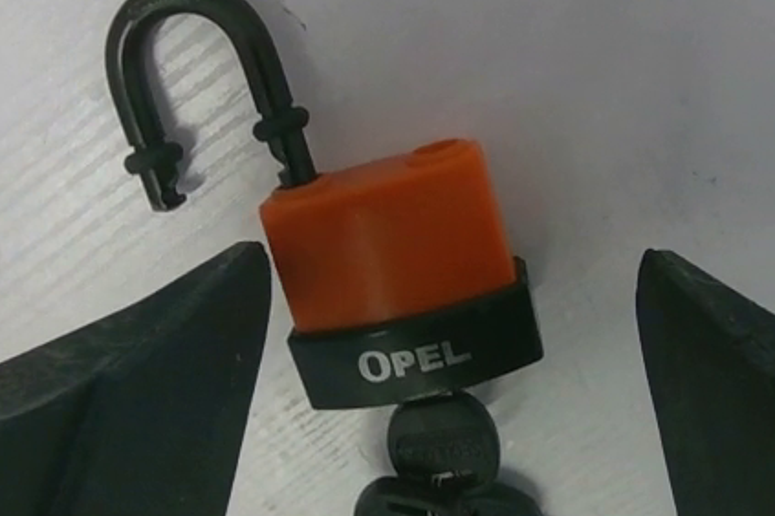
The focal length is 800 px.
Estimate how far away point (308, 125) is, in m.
0.154
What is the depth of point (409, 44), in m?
0.150
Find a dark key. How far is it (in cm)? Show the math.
Position in the image: (442, 436)
Edge pixels: (389, 440), (499, 440)
Apparent size = 499 - 389 = 110 px
Physical size ≈ 2.2 cm
Distance from the camera = focal length * physical size / apparent size = 800 * 2.2 / 110 = 16.0 cm
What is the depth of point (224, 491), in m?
0.122
